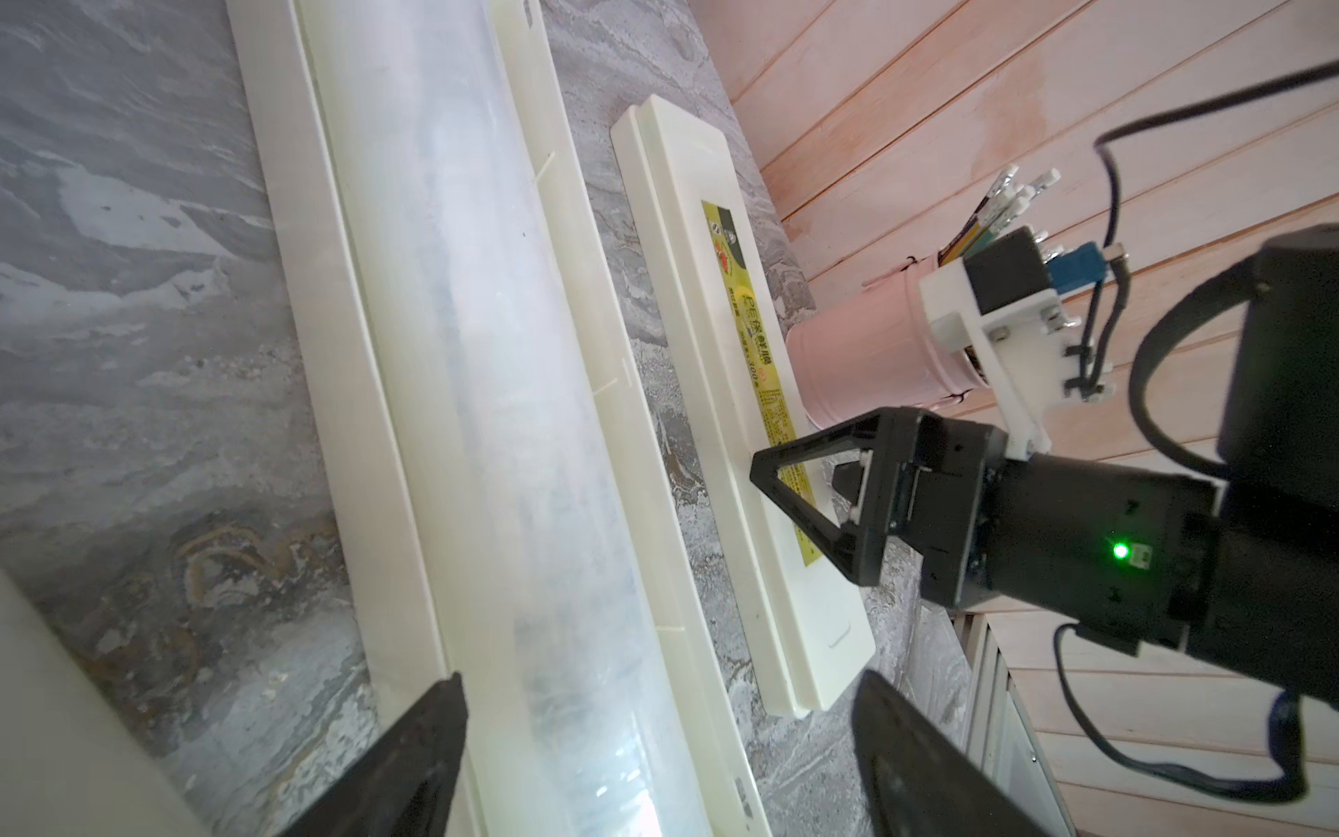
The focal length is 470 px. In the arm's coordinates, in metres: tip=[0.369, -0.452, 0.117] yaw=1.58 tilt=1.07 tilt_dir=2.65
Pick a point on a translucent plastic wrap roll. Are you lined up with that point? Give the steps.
Translucent plastic wrap roll: at (579, 751)
Where the gripper would land if lowered vertically: (579, 686)
Gap right in the image ≈ 0.002 m
Gap up in the image ≈ -0.013 m
Image right, in the arm's axes = (cos(yaw), sin(yaw)) = (cos(1.58), sin(1.58)) = (-0.009, 1.000)
Image up, in the arm's axes = (-sin(yaw), cos(yaw)) = (-1.000, -0.009)
Move = gap right × image right + gap up × image up = 0.002 × (-0.009, 1.000) + (-0.013) × (-1.000, -0.009) = (0.013, 0.002) m
New position = tip + move = (0.369, -0.452) + (0.013, 0.002) = (0.382, -0.450) m
Length of the move = √(0.013² + 0.002²) = 0.013 m
Lined up (within 0.02 m)? 0.013 < 0.02, so yes
